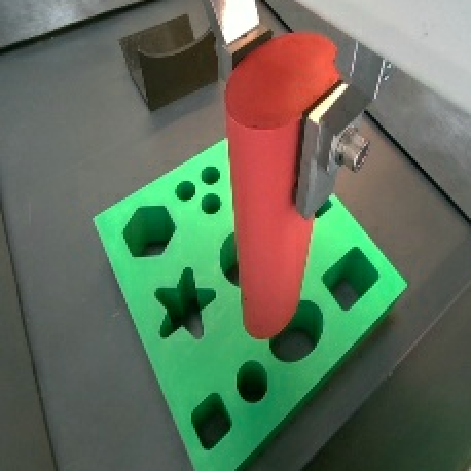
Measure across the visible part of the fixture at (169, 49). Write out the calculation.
True size ≈ 11.1 cm
Opposite edges: (160, 25), (186, 92)
Size in the image = √((186 - 160)² + (92 - 25)²) = 72 px
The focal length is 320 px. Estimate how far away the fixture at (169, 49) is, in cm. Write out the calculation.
Depth = focal length × true size / size in the image = 320 × 11.1 / 72 = 49.3 cm
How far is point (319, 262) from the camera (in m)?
0.32
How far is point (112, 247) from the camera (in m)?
0.32
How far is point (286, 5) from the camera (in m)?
0.60
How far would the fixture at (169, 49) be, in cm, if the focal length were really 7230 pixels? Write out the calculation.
Depth = focal length × true size / size in the image = 7230 × 11.1 / 72 = 1114.6 cm
